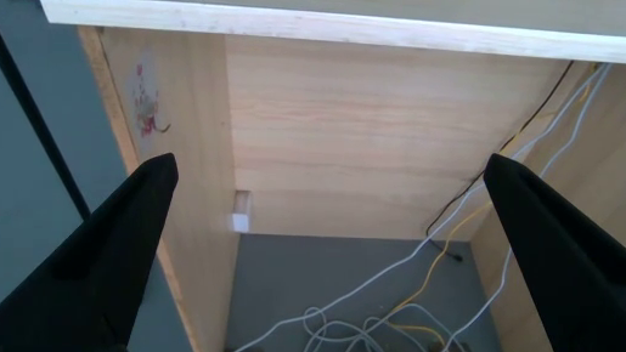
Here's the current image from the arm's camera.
- deeper of the point at 95,5 and the point at 509,97: the point at 509,97
- closer: the point at 404,307 or the point at 376,51: the point at 376,51
- depth gap the point at 511,330 vs the point at 215,132: 33.8 cm
- depth to the point at 269,300: 112.4 cm
- point-to-point distance the point at 404,307–the point at 511,330: 27.1 cm
- Euclidean the point at 509,97–the point at 95,5: 87.3 cm
